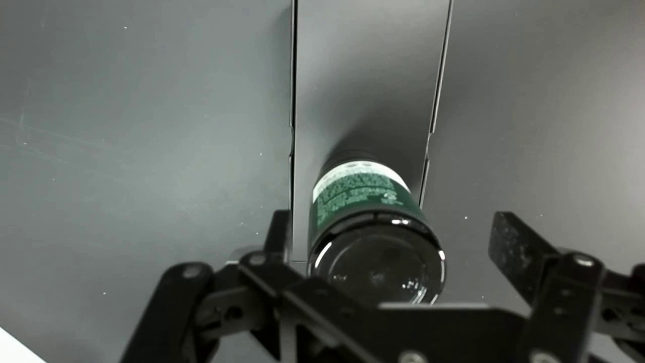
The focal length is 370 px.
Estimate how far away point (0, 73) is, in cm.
32.0
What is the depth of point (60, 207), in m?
0.366
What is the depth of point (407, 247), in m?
0.160
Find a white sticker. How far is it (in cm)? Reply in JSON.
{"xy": [361, 167], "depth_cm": 21.3}
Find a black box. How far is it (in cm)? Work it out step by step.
Position in the image: (368, 43)
Edges: (292, 130), (430, 132)
Apparent size = sqrt((430 - 292)^2 + (132 - 130)^2) = 138 px
Physical size ≈ 9.7 cm
Depth = focal length * physical size / apparent size = 370 * 9.7 / 138 = 26.0 cm
